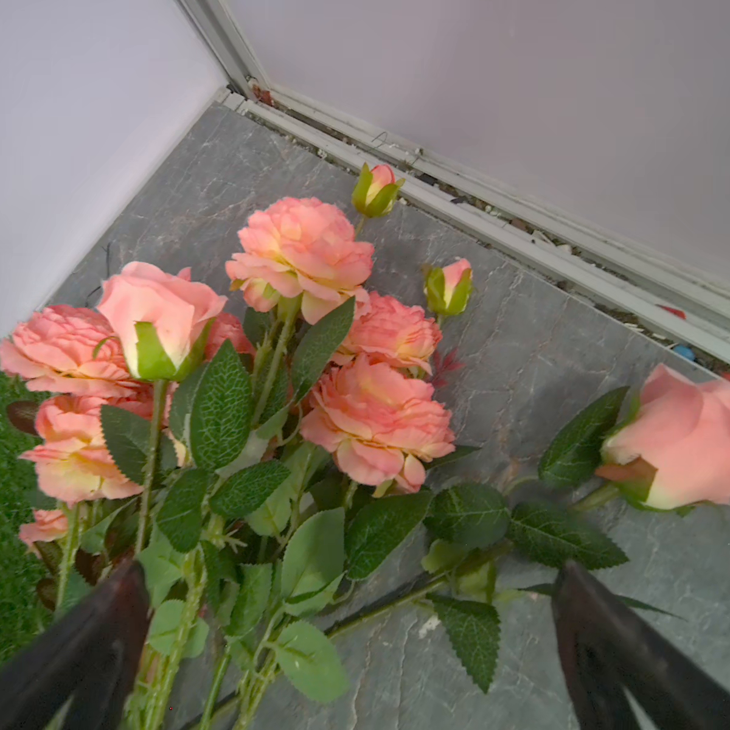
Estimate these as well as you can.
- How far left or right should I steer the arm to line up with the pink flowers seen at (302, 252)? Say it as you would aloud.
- Two centimetres left.
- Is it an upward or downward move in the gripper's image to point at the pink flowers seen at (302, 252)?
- Up.
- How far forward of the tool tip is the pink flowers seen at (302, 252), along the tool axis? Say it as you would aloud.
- Thirteen centimetres.
